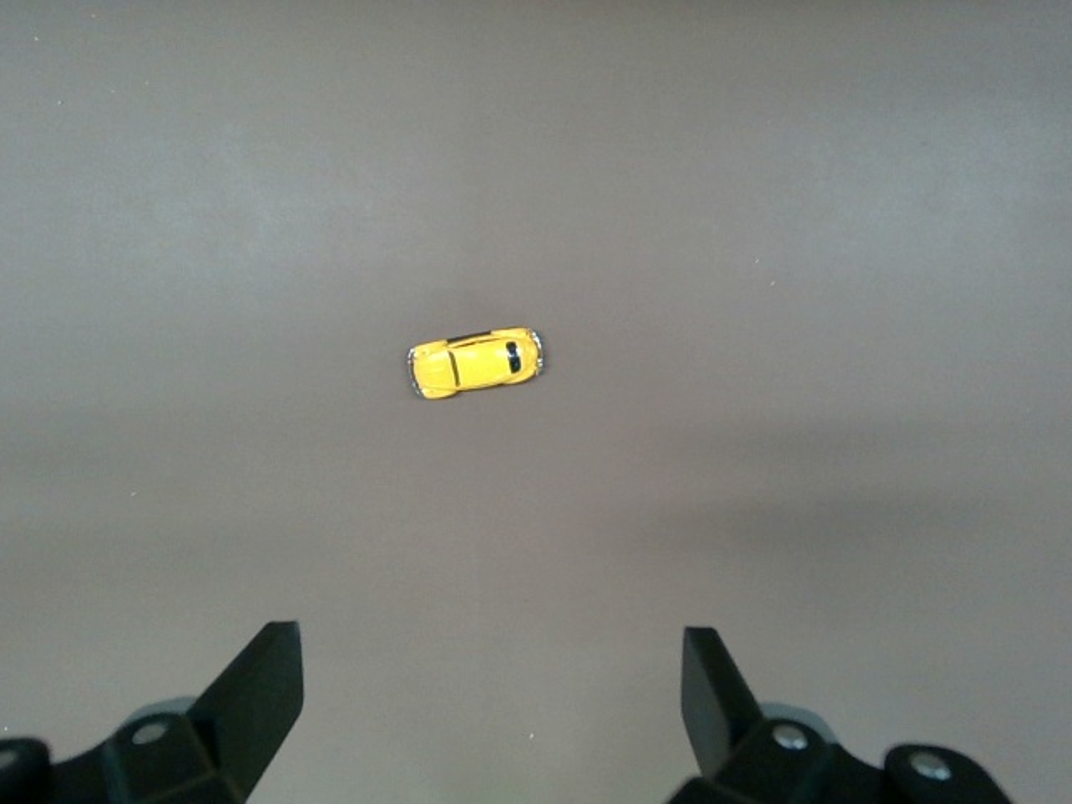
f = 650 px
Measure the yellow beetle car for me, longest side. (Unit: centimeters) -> 11.1
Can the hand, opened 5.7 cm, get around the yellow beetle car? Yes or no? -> yes
